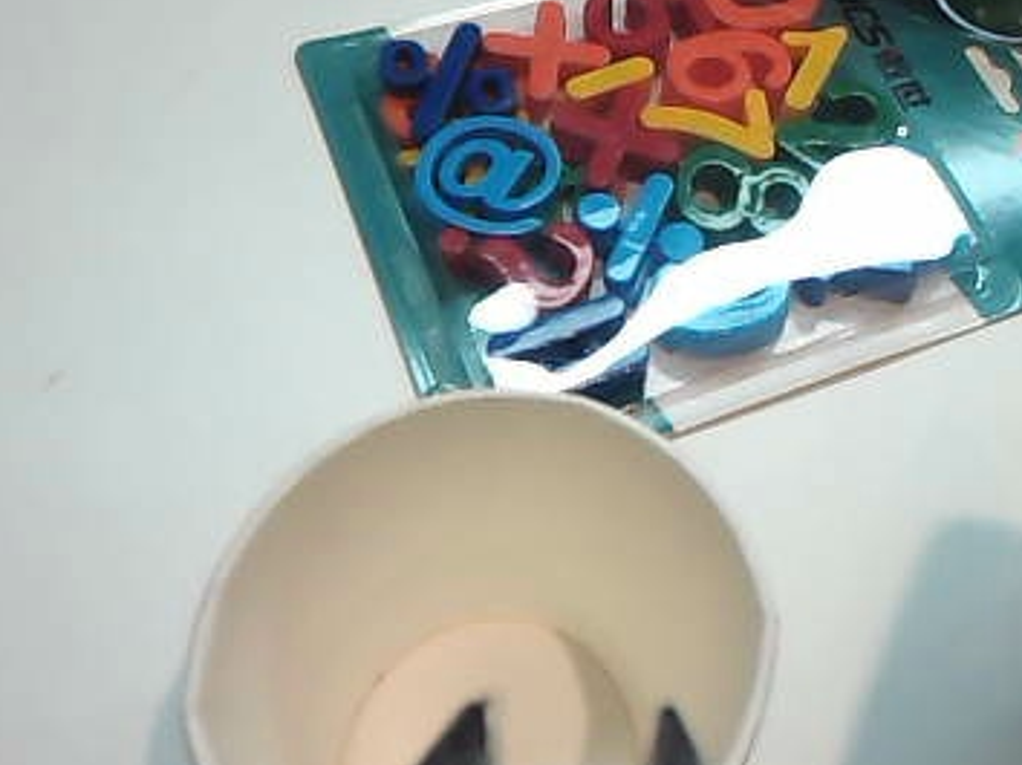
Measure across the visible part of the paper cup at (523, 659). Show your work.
True size ≈ 7.4 cm
Opposite edges: (193, 637), (770, 676)
Size in the image = √((770 - 193)² + (676 - 637)²) = 578 px
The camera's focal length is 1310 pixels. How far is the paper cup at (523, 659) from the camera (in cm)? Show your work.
Distance from the camera = focal length · true size / size in the image = 1310 · 7.4 / 578 = 16.8 cm
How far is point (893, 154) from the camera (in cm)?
32.3
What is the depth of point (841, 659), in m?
0.26
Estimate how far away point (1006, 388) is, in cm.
30.0
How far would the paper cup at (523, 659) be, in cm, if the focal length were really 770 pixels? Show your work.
Distance from the camera = focal length · true size / size in the image = 770 · 7.4 / 578 = 9.9 cm
